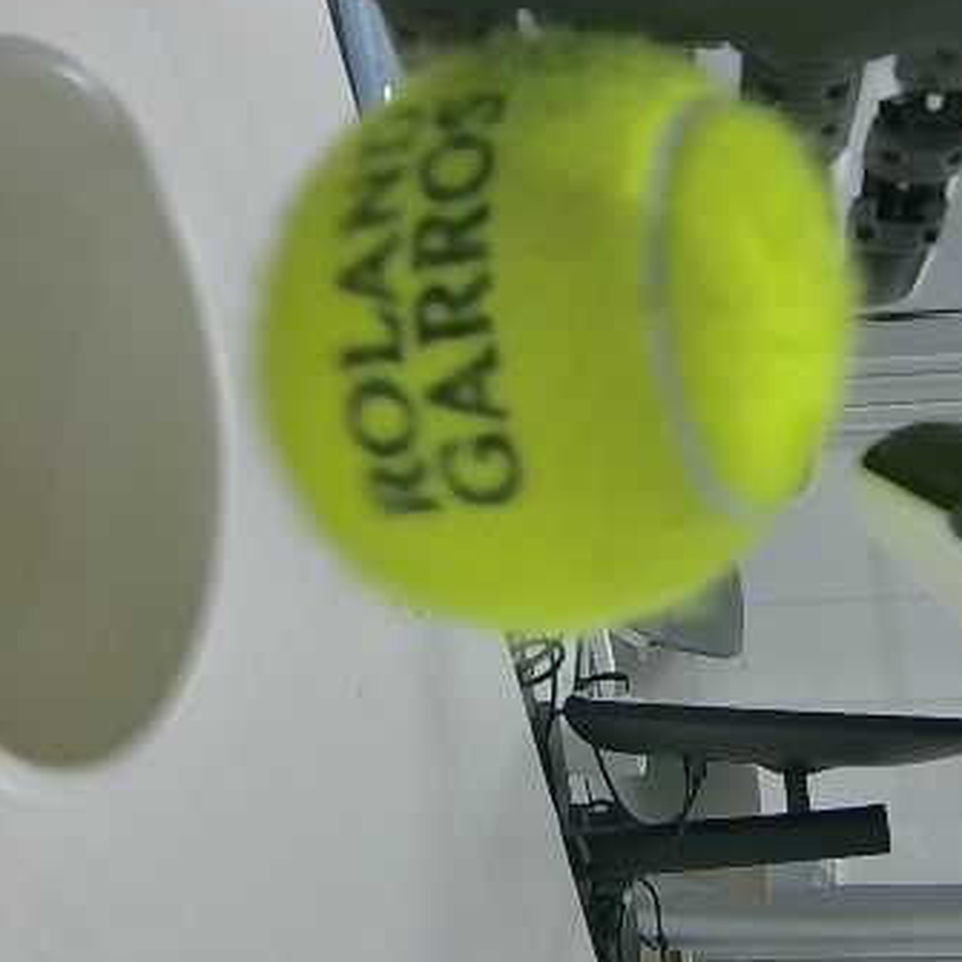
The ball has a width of 5.0 centimeters.
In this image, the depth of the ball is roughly 10.3 centimeters.
